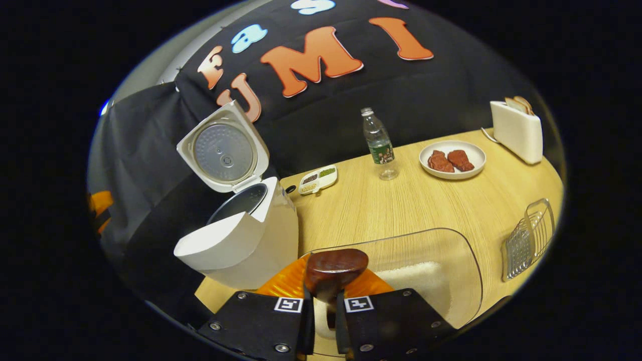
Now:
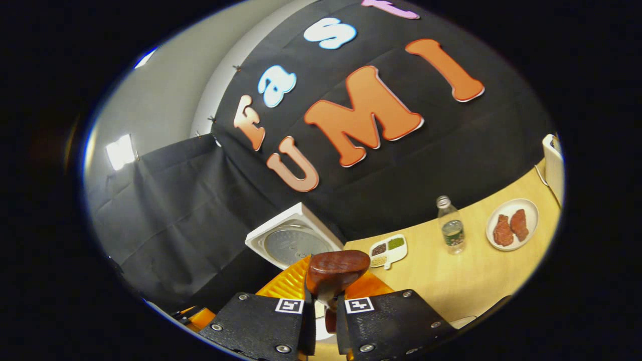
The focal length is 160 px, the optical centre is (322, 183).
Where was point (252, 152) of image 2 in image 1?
[205, 92]
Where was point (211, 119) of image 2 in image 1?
[179, 69]
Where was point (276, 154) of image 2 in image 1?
[227, 90]
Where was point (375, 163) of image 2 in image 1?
[314, 95]
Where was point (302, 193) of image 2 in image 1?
hidden
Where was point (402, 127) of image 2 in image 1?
[343, 67]
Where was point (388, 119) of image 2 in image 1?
[332, 61]
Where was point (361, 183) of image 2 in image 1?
[299, 113]
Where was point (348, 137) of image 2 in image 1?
[294, 72]
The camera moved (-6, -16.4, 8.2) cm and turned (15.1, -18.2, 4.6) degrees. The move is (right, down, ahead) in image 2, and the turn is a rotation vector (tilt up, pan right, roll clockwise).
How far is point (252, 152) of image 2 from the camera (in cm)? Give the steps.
Match in image 1: (205, 92)
Lens distortion: too large to triangulate
Depth by eye ≈ 82.1 cm
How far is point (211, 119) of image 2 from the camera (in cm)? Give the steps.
Match in image 1: (179, 69)
Lens distortion: too large to triangulate
Depth by eye ≈ 80.6 cm
